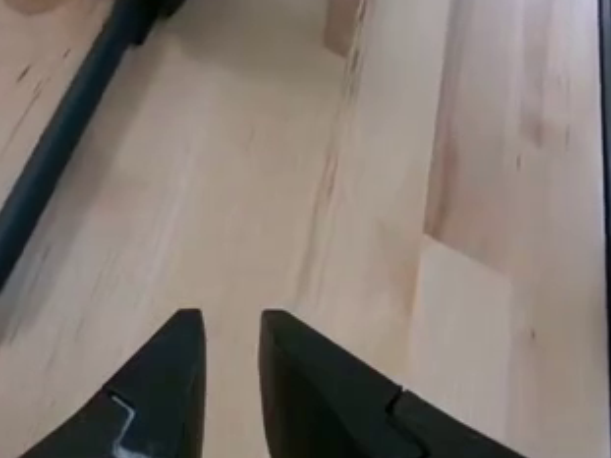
**Question:** From where the camera stands, is pixel (63, 453) or pixel (185, 229) closer?
**Answer:** pixel (63, 453)

**Question:** please estimate depth for pixel (556, 230)
[inches] Just the number.
**Answer:** 11.3

**Question:** Pixel (279, 162) and pixel (144, 382): which of them is farther from the lens?
**Answer:** pixel (279, 162)

**Question:** Which of these two is further from the camera: pixel (344, 40), pixel (54, 356)?
**Answer:** pixel (344, 40)

**Question:** Tell me how far it is between pixel (185, 229) and pixel (144, 382). [inches] Just the number.
**Answer:** 4.7

